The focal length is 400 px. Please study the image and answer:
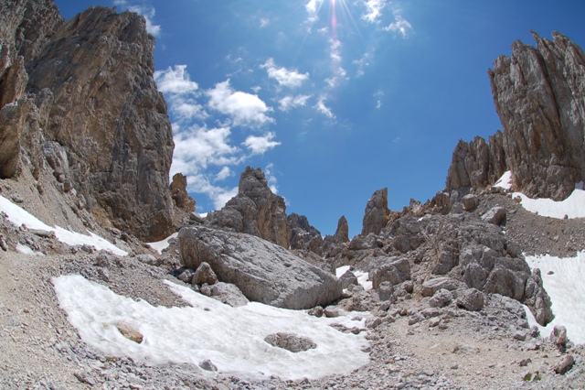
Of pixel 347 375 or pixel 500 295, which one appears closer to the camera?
pixel 347 375

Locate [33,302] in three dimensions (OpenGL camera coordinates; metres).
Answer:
(-6.78, -2.81, -10.55)

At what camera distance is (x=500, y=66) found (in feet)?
220

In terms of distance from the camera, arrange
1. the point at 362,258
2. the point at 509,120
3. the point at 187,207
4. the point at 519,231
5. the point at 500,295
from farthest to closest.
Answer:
the point at 187,207 → the point at 509,120 → the point at 362,258 → the point at 519,231 → the point at 500,295

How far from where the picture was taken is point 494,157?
77.2 meters

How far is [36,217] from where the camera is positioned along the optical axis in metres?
26.2

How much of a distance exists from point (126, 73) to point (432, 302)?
56775 mm

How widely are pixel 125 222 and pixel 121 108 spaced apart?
16.9 meters

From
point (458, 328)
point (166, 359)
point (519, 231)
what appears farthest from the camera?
point (519, 231)

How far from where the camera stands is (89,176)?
53594 millimetres

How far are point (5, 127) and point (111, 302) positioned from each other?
20.3 meters

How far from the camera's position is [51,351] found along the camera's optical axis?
8.66 meters

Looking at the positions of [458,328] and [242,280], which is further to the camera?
[242,280]

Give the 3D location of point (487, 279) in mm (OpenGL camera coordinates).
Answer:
(11384, -4932, -23547)

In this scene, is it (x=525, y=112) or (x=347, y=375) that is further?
(x=525, y=112)

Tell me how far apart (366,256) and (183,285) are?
32988 mm

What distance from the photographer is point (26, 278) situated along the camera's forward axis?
11.8m

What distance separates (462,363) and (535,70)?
59746 mm

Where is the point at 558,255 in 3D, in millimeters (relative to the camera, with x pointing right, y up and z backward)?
(24073, -5511, -36594)

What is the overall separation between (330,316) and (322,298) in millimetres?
3428

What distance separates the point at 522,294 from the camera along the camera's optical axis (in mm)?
22703

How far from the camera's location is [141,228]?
5778 centimetres

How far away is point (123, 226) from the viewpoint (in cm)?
5534
